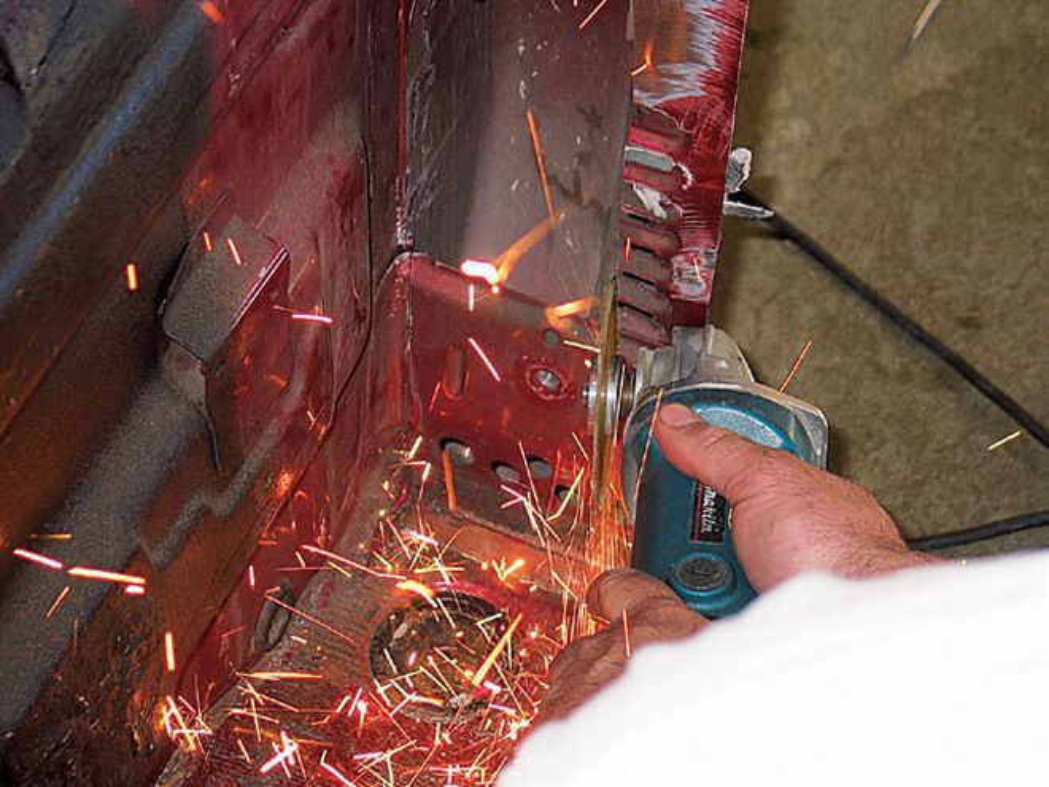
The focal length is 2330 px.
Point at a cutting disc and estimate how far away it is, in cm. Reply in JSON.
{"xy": [606, 401], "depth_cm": 113.1}
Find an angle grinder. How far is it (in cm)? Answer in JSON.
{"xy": [658, 485], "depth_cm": 113.3}
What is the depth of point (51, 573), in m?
0.918
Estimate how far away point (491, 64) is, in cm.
113.1
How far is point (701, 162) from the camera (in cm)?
106.9
